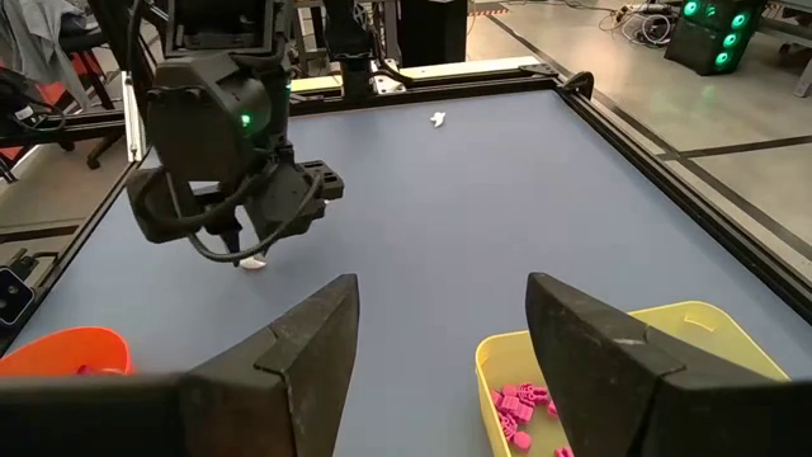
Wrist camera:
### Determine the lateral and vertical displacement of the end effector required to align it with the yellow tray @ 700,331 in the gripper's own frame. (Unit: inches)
Right: 8.4 in, down: 5.0 in.

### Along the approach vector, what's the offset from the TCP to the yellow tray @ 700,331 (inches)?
6.6 in.

